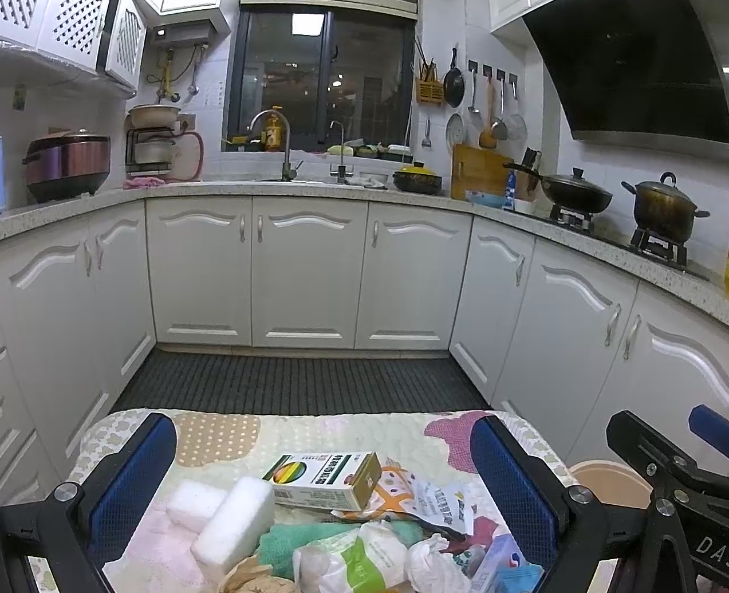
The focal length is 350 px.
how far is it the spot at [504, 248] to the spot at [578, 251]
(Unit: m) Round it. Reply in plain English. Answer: About 0.4 m.
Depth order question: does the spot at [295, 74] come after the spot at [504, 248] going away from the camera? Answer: yes
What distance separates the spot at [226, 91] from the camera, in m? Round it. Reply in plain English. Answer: It's 1.6 m away.
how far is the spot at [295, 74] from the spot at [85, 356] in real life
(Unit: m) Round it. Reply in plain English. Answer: Best guess: 1.8 m.
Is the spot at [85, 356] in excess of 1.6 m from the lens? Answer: no
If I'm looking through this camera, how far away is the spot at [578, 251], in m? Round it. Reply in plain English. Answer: The camera is 0.9 m from the spot at [578, 251].
